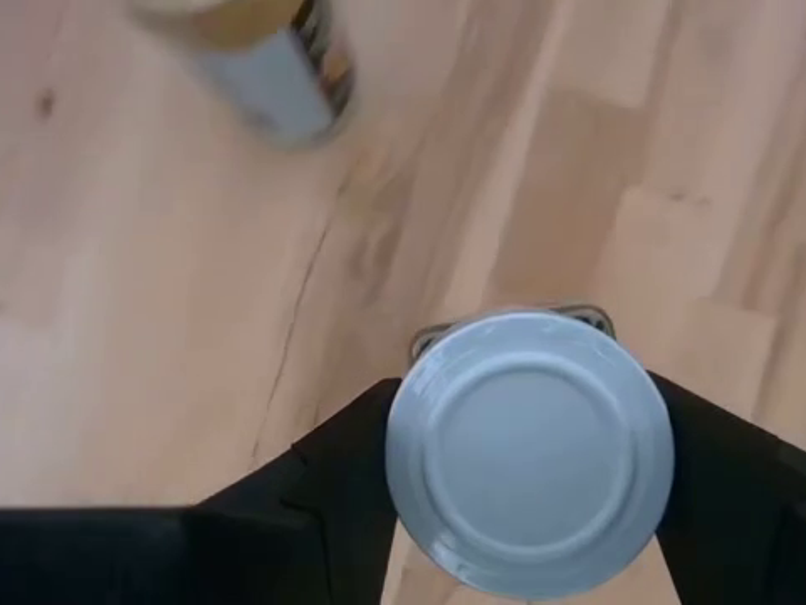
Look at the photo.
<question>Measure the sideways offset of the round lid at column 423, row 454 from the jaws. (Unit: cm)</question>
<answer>left: 1.5</answer>
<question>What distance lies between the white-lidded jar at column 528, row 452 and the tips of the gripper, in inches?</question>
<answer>1.1</answer>
